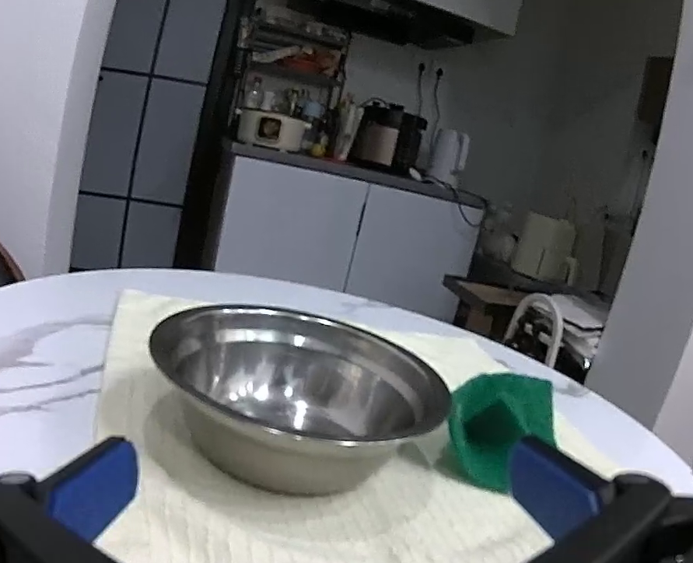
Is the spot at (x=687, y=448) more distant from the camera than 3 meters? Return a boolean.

False

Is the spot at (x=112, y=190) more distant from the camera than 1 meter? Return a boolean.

True

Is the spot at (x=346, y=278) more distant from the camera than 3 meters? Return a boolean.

False

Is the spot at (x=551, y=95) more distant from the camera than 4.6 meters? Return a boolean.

False

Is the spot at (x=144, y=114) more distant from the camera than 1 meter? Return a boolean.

True

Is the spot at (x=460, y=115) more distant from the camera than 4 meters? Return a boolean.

False

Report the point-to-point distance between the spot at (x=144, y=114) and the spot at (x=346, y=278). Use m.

1.06

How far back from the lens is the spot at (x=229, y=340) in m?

0.32

